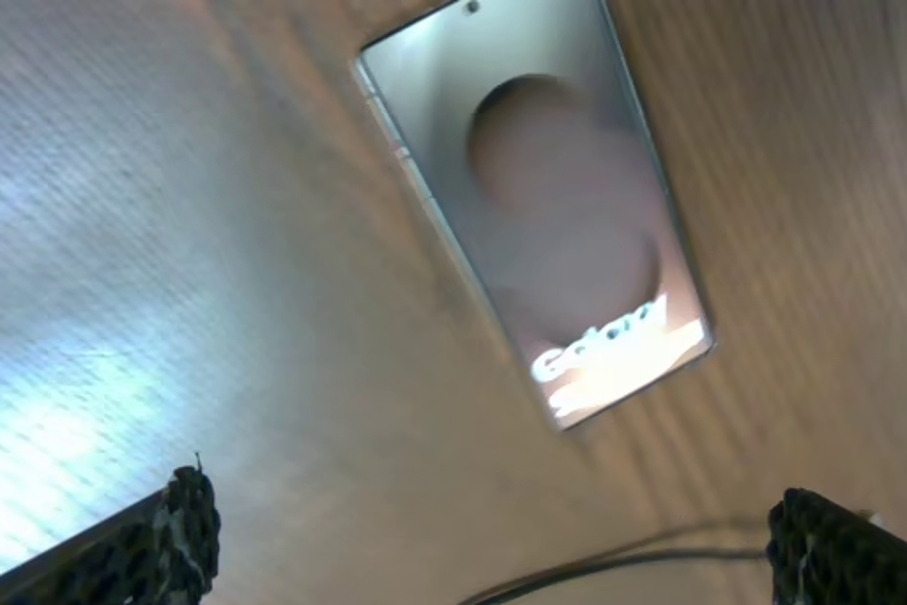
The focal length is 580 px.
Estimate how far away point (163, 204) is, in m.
0.18
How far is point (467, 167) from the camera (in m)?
0.19
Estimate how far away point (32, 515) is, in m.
0.20
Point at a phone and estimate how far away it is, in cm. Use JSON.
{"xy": [497, 85], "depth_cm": 18.7}
